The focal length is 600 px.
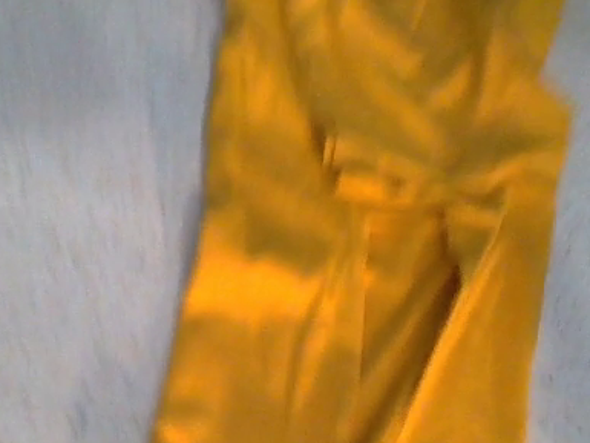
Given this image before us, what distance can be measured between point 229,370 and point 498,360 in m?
0.16

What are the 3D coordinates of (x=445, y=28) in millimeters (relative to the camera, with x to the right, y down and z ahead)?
(101, -130, 416)

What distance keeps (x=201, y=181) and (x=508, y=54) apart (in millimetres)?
219

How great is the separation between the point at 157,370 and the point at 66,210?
0.10 m

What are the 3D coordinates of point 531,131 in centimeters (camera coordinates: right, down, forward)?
(15.6, -5.9, 40.1)

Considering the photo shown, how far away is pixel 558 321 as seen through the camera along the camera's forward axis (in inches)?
15.02

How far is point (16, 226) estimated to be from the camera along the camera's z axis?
1.030ft

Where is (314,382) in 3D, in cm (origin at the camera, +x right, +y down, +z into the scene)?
(1.1, 8.9, 32.4)

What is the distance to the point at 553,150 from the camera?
0.40 m

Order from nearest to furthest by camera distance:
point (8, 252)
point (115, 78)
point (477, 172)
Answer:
point (8, 252) < point (115, 78) < point (477, 172)

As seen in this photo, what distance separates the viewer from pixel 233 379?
31.4 centimetres

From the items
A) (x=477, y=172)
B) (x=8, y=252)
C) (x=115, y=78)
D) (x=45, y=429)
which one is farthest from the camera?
(x=477, y=172)

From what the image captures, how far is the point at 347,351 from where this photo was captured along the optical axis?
13.10 inches

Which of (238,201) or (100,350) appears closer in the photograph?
(100,350)

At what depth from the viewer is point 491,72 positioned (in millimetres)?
399

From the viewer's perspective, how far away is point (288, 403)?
31.7cm

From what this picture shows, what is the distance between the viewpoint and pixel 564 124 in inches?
16.03

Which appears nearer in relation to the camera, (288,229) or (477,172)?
(288,229)

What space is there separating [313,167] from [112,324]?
0.15 m

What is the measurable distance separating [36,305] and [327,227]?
16.5 centimetres

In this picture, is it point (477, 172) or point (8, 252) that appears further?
point (477, 172)

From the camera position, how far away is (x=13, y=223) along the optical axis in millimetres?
314

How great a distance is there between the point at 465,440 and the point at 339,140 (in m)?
0.19
